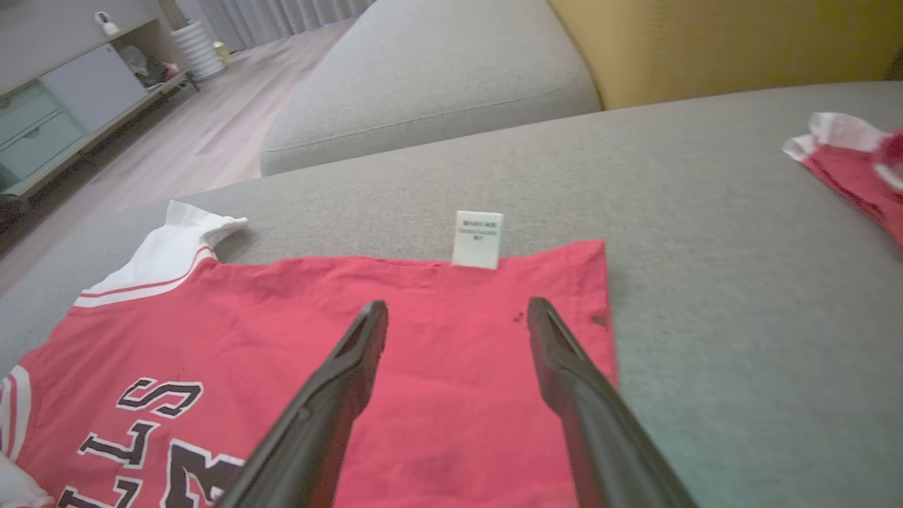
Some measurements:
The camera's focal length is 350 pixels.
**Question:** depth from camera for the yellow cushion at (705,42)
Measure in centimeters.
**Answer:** 36.4 centimeters

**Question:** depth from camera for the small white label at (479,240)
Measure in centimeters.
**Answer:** 20.9 centimeters

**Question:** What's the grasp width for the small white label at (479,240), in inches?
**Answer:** 1.1 inches

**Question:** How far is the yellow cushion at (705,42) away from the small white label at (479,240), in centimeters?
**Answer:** 38.3 centimeters

